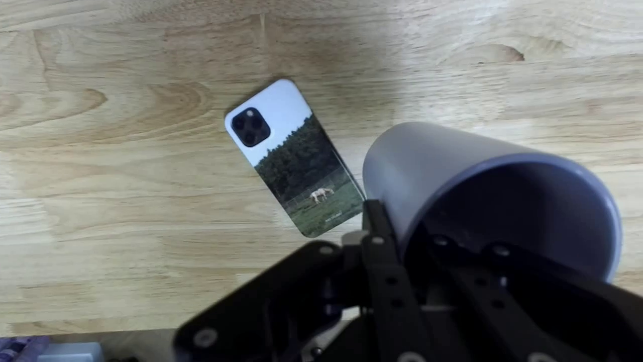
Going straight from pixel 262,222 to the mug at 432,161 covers 10.2 in.
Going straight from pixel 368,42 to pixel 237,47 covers 4.5 in.
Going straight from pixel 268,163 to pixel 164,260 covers 6.5 in.
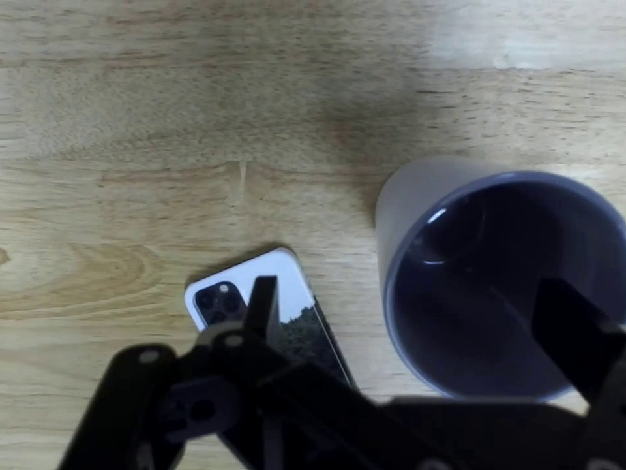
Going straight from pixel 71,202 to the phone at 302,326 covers 6.2 in.
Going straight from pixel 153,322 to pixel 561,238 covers 9.4 in.
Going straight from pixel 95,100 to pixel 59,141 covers 1.3 in.
